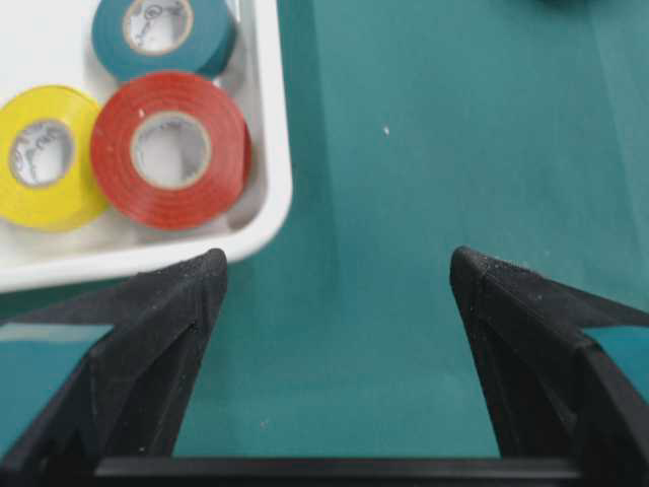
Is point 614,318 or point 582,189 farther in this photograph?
point 582,189

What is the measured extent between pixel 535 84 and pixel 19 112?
0.258 m

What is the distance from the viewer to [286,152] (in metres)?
0.280

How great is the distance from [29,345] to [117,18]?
285 mm

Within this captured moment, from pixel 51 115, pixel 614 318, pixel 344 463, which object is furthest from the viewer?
pixel 51 115

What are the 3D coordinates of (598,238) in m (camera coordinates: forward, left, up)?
(0.287, -0.127, 0.000)

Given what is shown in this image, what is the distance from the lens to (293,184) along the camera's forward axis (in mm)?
317

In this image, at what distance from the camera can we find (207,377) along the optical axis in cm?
30.2

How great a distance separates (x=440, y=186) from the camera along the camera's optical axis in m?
0.304

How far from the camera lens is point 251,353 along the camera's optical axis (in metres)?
0.301

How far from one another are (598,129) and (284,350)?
0.178m

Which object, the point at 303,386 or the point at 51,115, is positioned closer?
the point at 303,386

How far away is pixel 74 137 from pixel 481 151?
7.84 inches

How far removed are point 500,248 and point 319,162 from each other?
0.095m

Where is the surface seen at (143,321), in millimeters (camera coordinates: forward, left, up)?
(98, 26, -13)

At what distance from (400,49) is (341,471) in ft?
0.929

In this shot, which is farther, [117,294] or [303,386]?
[303,386]

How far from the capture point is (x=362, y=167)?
0.313m

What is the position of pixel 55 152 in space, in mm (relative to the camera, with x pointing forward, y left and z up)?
(342, 138, 46)

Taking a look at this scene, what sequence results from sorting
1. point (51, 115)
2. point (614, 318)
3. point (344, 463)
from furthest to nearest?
point (51, 115), point (614, 318), point (344, 463)

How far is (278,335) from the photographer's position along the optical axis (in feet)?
0.987

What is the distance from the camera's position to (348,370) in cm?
29.2

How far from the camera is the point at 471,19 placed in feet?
1.051
